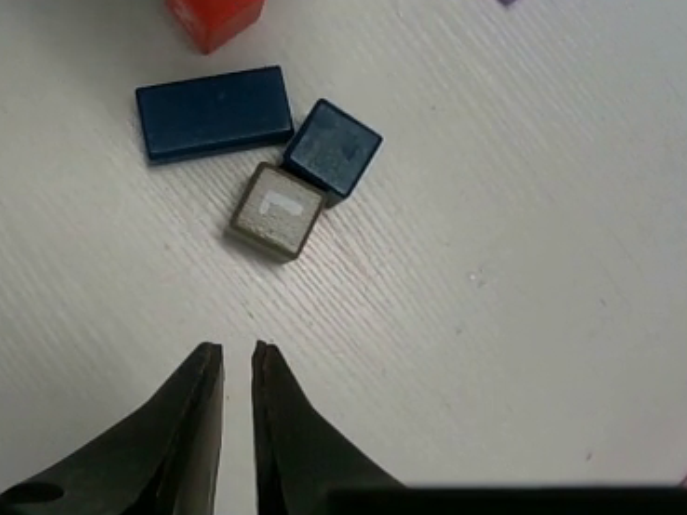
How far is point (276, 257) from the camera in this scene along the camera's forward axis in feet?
0.987

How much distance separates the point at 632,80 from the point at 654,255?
0.081 metres

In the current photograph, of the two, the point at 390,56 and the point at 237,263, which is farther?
the point at 390,56

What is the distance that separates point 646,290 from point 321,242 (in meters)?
0.152

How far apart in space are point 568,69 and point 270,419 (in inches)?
11.27

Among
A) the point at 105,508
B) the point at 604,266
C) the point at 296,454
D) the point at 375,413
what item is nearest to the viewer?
the point at 105,508

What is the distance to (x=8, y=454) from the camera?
10.83 inches

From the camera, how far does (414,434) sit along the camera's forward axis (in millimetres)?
314

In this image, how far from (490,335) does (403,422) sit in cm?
5.4

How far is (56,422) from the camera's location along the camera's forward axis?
28.0 centimetres

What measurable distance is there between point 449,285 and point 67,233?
0.162 m

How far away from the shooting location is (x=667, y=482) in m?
0.340

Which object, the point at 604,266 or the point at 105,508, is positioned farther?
the point at 604,266

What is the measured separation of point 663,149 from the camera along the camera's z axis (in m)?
0.350

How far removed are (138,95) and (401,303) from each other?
0.139 meters

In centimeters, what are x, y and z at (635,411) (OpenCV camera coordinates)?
(13.0, 7.0, 33.9)

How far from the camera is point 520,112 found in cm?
33.5

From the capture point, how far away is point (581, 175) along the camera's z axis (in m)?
0.340

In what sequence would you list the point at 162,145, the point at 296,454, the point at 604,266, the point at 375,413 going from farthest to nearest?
the point at 604,266 > the point at 375,413 > the point at 162,145 > the point at 296,454

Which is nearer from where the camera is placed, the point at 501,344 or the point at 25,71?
the point at 25,71

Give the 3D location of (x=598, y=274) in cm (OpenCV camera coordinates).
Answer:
(11.3, 0.8, 33.9)

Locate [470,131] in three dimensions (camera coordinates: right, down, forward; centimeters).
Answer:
(5.5, -5.5, 32.9)

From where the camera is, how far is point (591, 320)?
33.6cm
